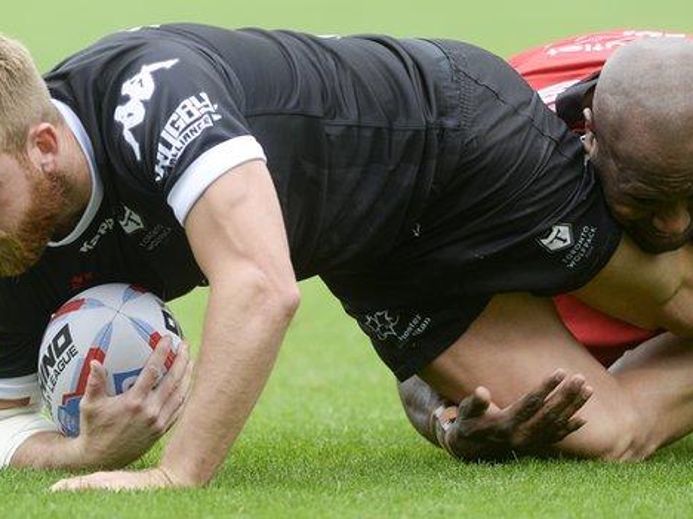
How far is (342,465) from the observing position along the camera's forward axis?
461 inches

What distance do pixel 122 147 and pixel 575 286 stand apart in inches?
97.9

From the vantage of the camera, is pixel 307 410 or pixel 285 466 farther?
pixel 307 410

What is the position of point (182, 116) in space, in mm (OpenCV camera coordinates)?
(-454, -399, 9763)

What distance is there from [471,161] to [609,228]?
1.87 feet

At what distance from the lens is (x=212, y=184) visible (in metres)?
9.57

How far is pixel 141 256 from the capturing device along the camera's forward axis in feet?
36.9

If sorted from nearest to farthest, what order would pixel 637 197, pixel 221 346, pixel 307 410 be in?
pixel 221 346 → pixel 637 197 → pixel 307 410

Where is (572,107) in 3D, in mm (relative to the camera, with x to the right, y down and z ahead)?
(786, -531, 12247)

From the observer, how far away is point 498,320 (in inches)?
496

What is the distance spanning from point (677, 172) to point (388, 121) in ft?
3.08

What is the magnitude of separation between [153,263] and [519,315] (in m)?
1.83

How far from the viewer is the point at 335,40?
38.7 feet

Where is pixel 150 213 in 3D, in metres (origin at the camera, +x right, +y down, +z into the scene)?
(-0.59, -0.14, 10.65)

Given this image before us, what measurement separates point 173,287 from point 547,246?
1269 mm

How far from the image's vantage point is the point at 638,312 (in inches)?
492

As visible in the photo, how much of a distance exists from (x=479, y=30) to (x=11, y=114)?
130ft

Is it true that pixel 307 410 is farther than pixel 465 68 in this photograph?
Yes

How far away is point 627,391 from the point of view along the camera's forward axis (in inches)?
504

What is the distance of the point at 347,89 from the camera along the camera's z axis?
11.3 m

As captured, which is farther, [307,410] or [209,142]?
[307,410]

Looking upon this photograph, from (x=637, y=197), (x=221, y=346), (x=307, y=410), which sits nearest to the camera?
(x=221, y=346)

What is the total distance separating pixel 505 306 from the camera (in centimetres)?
1259
